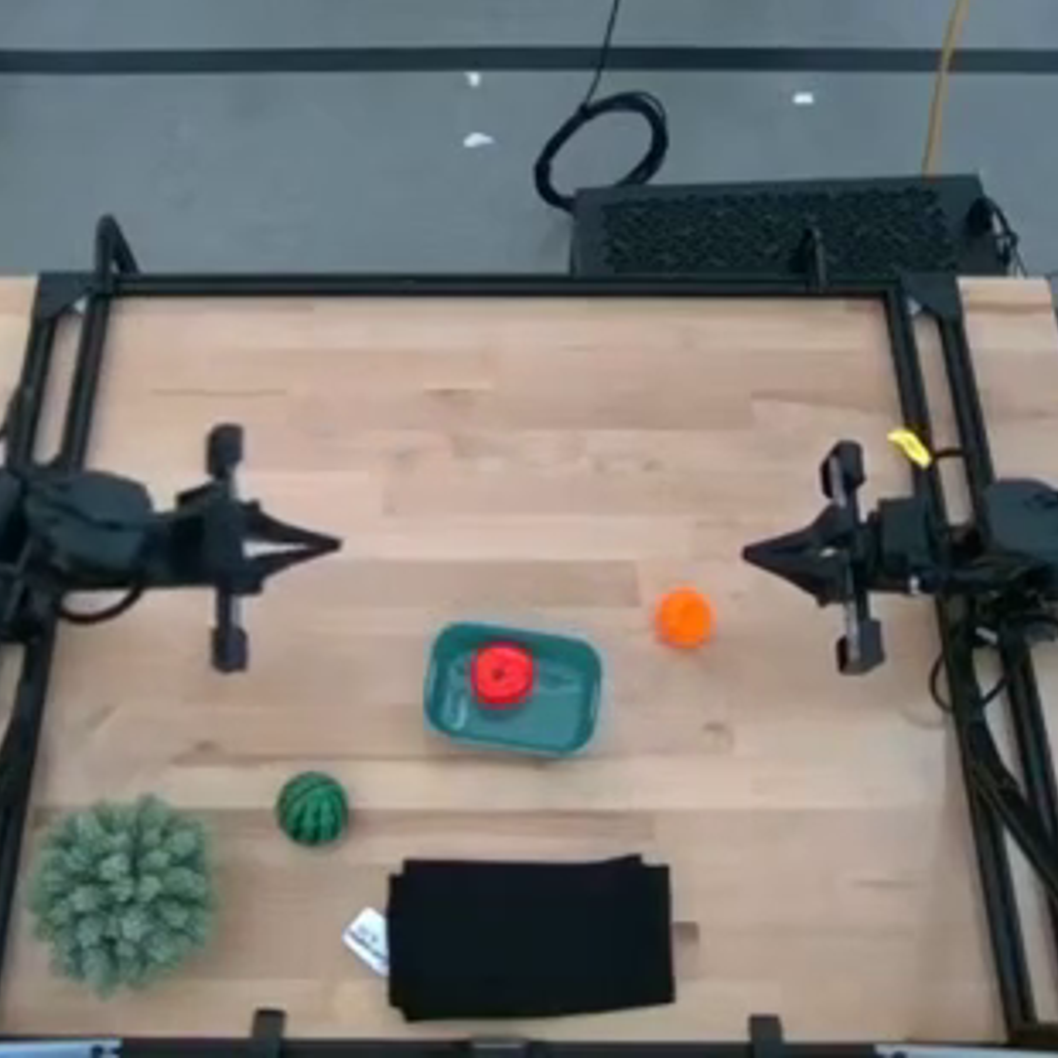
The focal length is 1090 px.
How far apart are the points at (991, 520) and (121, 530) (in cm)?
60.4
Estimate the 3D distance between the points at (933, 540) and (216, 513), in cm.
54.4
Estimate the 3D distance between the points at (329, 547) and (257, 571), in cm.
6.4
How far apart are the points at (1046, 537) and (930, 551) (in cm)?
9.1
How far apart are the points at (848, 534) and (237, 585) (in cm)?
47.3
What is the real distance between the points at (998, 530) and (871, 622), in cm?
11.3
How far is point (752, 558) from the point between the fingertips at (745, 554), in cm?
0.8
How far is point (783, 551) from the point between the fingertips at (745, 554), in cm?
3.0
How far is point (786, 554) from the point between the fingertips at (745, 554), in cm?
3.2
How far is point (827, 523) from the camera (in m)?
0.855
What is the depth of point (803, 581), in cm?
87.6
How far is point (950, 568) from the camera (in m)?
0.842
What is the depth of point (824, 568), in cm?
84.6
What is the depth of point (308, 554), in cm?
83.1
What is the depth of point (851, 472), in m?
0.864
